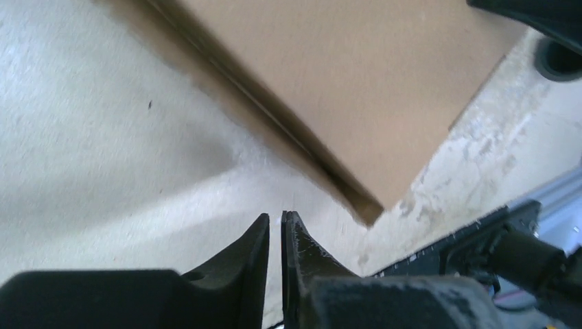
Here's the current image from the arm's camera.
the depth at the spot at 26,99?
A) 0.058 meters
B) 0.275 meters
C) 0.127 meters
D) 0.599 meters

C)

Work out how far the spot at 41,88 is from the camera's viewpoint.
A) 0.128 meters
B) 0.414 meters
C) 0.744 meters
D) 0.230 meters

A)

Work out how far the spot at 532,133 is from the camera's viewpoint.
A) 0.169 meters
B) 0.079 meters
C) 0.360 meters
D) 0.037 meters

C)

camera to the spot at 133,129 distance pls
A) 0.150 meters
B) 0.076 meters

A)

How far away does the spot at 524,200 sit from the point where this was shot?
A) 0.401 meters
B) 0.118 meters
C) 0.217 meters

A)

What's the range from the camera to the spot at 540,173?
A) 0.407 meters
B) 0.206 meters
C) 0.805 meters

A)

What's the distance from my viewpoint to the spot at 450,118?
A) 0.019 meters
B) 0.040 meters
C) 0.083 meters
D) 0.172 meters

D)

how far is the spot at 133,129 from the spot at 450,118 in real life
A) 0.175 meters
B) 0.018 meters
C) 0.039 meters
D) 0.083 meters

A)

